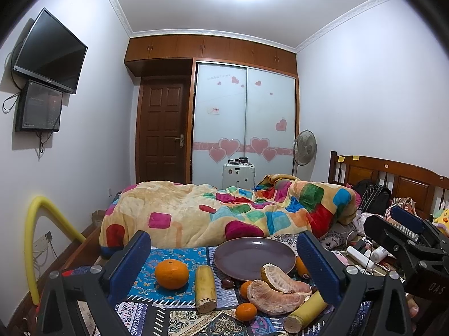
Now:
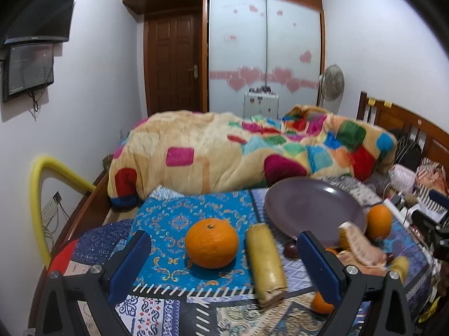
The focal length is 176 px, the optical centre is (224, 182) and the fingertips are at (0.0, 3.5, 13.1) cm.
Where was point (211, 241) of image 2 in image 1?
[169, 269]
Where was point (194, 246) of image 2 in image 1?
[159, 272]
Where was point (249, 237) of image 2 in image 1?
[196, 272]
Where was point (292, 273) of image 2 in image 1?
[225, 297]
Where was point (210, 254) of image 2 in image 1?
[168, 277]
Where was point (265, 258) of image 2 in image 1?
[202, 282]
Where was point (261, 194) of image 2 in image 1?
[214, 249]
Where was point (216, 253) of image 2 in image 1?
[172, 277]
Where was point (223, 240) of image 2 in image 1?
[177, 269]
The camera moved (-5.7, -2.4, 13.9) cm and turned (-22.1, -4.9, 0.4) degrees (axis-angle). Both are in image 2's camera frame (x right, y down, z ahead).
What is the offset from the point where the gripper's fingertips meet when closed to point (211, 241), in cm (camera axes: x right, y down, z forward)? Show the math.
Match in image 1: (169, 269)
Lens distortion: too large to triangulate
Estimated depth ≈ 18.5 cm
Right of the camera ≈ -1.3 cm
Down from the camera ≈ 6.5 cm
From the fingertips = (right, down, depth) - fingertips = (-1.3, 6.5, 18.5) - (0.0, 3.5, 13.1) = (-1.3, 3.0, 5.4) cm
Is that point where the fingertips would close? no
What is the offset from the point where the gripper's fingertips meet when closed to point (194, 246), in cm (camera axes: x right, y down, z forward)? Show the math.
Match in image 1: (159, 272)
Lens distortion: too large to triangulate
Estimated depth ≈ 18.6 cm
Right of the camera ≈ -3.3 cm
Down from the camera ≈ 7.2 cm
From the fingertips = (right, down, depth) - fingertips = (-3.3, 7.2, 18.6) - (0.0, 3.5, 13.1) = (-3.3, 3.7, 5.5) cm
Is that point where the fingertips would close? no
